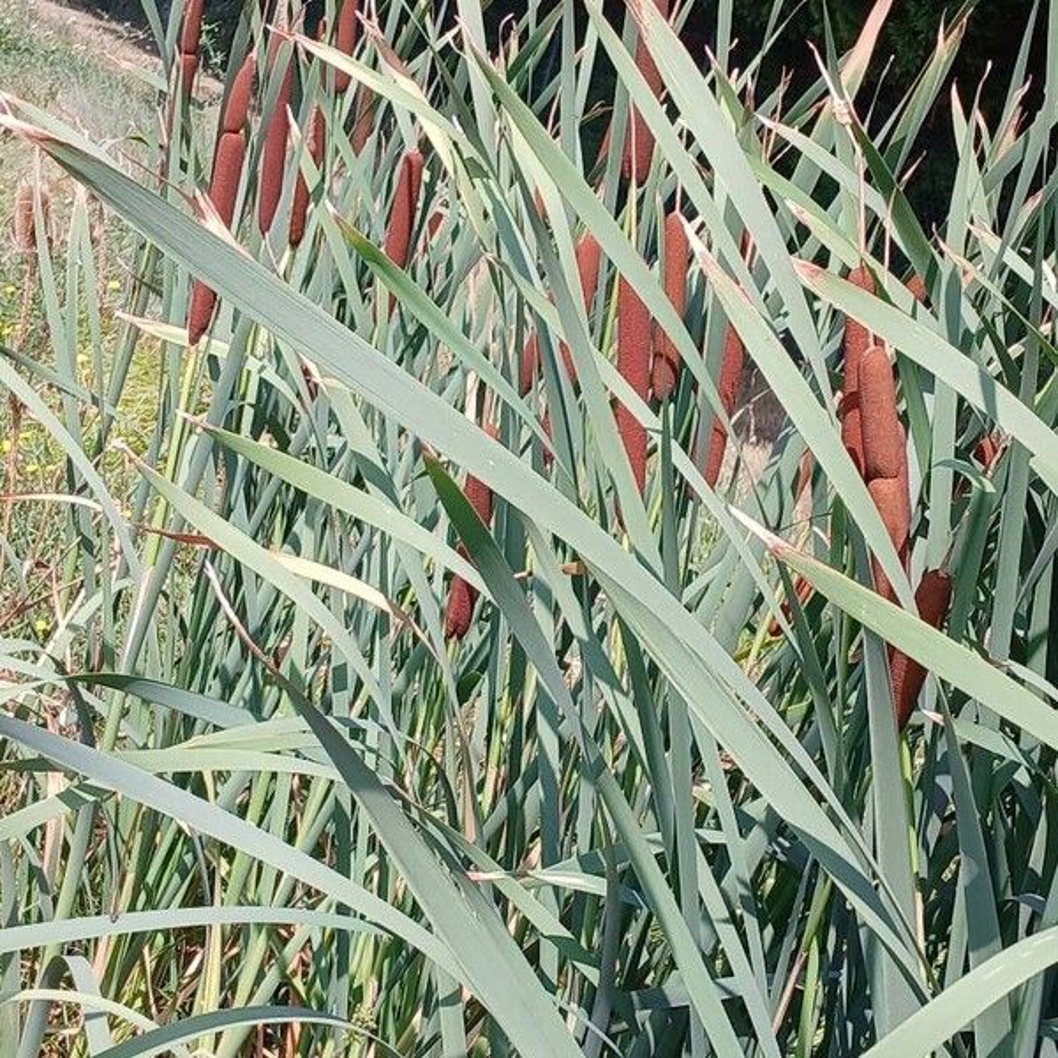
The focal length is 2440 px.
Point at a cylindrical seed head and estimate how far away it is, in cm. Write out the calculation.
Position in the image: (850, 369)
Edge pixels: (861, 265), (861, 473)
Size in the image = 473 - 265 = 208 px
Actual size ≈ 15.0 cm
Depth = focal length × actual size / size in the image = 2440 × 15.0 / 208 = 176.0 cm
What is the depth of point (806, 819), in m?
1.606
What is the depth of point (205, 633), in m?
2.557
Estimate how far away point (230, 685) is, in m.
2.544
